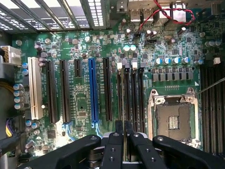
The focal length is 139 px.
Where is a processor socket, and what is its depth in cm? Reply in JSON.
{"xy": [173, 121], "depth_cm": 20.8}
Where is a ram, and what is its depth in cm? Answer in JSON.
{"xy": [122, 103], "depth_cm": 19.7}
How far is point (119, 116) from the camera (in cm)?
20.7
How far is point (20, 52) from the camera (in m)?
0.201
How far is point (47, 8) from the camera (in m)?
0.143
